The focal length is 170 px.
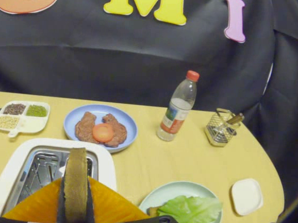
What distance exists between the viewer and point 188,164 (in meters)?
0.46

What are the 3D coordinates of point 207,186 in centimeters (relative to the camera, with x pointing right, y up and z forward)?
(18.2, -22.1, 39.8)

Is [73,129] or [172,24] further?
[172,24]

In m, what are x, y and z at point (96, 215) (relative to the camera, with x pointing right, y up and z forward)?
(-0.023, -0.070, 0.080)

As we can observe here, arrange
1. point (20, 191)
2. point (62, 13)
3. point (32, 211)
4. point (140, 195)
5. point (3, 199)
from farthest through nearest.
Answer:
1. point (62, 13)
2. point (140, 195)
3. point (20, 191)
4. point (3, 199)
5. point (32, 211)

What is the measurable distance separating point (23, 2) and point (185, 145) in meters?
0.84

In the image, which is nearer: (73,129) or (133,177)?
(133,177)

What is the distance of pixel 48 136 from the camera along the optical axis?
0.39m

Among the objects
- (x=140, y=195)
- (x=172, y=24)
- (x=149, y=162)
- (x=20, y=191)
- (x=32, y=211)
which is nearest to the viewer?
(x=32, y=211)

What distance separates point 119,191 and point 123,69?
1.792 ft

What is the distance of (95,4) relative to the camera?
522 mm

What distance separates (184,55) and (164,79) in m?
0.16

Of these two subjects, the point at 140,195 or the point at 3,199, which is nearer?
the point at 3,199

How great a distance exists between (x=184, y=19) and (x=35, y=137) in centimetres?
79.4

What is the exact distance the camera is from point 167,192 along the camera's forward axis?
34.1 cm

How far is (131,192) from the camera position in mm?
325

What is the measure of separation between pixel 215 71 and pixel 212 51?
0.404ft

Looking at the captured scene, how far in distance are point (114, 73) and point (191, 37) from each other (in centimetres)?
42.1

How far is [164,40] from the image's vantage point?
69.3 centimetres

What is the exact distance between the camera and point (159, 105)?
85.5cm

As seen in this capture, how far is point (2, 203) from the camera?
0.09 meters

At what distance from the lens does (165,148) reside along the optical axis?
1.623ft

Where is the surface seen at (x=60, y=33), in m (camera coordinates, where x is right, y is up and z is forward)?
(-0.312, 0.350, 0.530)
